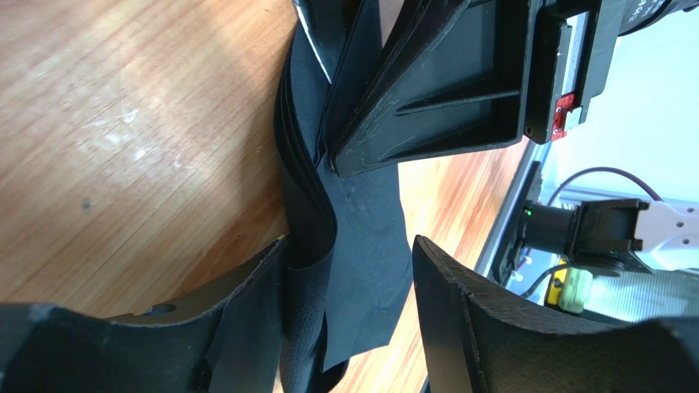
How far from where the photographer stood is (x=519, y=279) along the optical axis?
0.496m

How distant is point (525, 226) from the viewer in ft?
1.545

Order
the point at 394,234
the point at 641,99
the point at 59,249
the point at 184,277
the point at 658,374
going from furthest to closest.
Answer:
the point at 641,99
the point at 394,234
the point at 184,277
the point at 59,249
the point at 658,374

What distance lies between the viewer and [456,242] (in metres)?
0.325

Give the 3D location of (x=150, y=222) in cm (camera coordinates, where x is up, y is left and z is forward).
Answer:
(-0.7, 6.1, 10.6)

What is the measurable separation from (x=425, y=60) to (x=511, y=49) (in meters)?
0.032

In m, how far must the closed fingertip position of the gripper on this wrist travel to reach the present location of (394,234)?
0.061

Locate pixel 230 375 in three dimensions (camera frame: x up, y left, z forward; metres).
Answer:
(-0.038, 0.027, 0.076)

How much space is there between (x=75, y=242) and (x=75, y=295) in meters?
0.015

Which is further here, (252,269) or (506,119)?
(506,119)

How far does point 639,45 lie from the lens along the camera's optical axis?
546mm

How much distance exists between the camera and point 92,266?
0.314 feet

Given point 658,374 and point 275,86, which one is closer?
point 658,374

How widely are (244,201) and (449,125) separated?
9.1 cm

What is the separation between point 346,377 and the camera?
0.699 ft

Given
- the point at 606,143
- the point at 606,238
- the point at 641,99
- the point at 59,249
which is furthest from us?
the point at 606,143

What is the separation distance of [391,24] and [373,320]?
0.161 m

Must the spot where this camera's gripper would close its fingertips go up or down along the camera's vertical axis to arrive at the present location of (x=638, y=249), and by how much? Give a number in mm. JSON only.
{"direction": "down", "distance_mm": 34}

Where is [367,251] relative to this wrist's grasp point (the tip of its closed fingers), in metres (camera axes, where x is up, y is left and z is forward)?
(-0.009, -0.008, 0.041)

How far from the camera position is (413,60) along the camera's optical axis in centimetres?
12.8

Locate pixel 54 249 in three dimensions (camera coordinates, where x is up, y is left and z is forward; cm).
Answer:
(-1.2, 7.6, 8.8)

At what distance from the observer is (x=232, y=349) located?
0.076 meters

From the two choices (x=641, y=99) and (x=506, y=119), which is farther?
(x=641, y=99)

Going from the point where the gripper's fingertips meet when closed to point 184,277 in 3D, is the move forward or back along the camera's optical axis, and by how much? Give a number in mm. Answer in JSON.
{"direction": "back", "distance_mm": 32}

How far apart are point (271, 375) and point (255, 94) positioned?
0.313 ft

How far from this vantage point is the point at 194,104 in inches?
4.34

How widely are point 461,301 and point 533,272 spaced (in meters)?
0.508
